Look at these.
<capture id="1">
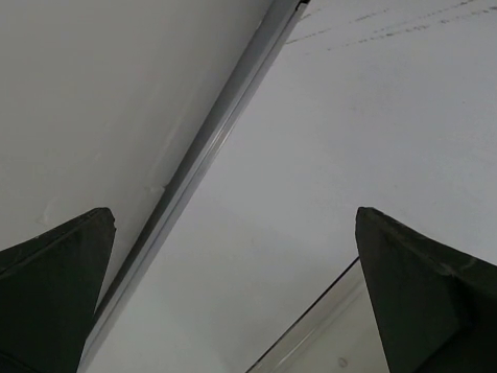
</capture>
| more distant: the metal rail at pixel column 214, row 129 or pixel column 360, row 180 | The metal rail at pixel column 214, row 129. |
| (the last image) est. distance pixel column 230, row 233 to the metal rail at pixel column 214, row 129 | 14.4 centimeters. |
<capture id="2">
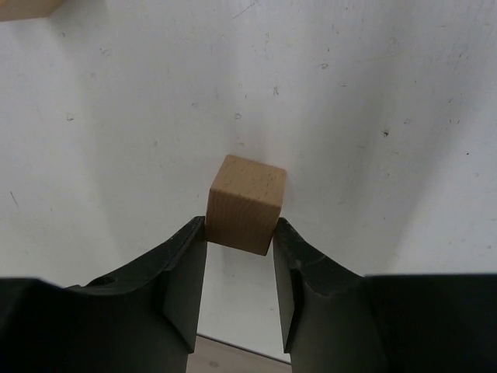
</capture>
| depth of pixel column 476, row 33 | 10.1 centimeters. |
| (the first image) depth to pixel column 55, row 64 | 38.8 centimeters. |
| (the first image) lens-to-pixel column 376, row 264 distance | 12.8 centimeters. |
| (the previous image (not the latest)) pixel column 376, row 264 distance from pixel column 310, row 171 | 30.5 centimeters. |
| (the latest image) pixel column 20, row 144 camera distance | 16.3 centimeters. |
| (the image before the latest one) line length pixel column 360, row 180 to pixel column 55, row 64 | 31.7 centimeters. |
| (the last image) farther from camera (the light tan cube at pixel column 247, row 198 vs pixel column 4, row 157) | Pixel column 4, row 157. |
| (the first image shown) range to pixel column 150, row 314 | 47.0 centimeters. |
